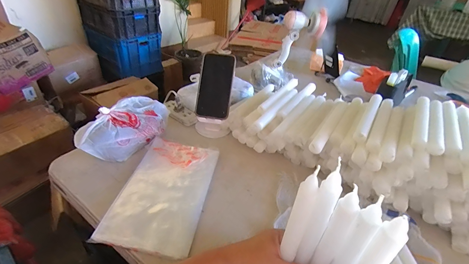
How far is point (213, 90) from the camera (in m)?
0.59
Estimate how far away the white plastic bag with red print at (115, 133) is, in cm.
56.5
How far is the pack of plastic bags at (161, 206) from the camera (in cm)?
48.1
